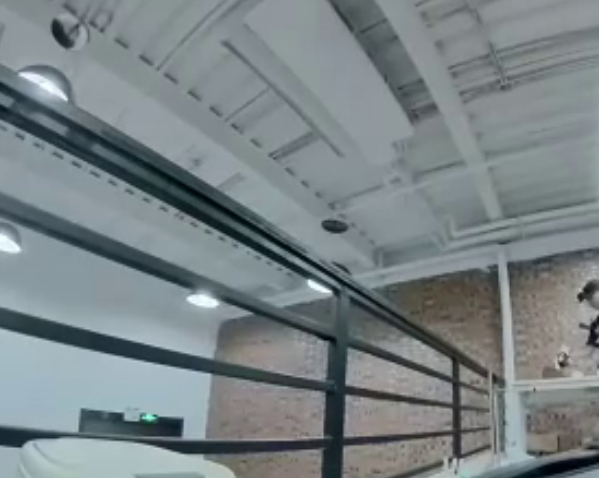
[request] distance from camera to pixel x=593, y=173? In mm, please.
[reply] 3202
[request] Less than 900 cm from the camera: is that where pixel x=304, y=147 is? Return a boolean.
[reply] true
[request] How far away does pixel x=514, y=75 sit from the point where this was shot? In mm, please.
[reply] 2696
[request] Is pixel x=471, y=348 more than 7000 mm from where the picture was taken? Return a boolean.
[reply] false
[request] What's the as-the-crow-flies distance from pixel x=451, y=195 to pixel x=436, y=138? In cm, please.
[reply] 95.7
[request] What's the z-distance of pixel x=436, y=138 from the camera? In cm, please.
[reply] 355.2
